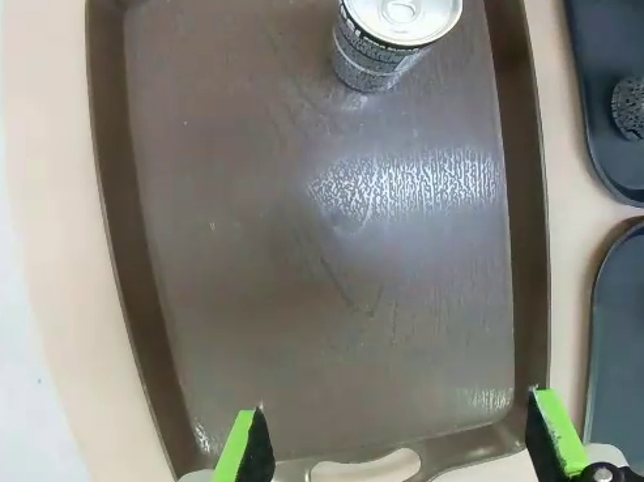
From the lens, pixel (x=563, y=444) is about 9.4 centimetres away.
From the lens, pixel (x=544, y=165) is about 28.5 centimetres away.
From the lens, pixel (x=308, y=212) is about 30.7 centimetres away.
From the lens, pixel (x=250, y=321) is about 31.8 centimetres away.
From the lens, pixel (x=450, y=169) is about 30.7 centimetres away.
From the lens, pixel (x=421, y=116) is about 30.0 centimetres away.
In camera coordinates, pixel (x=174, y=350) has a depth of 31.9 centimetres.
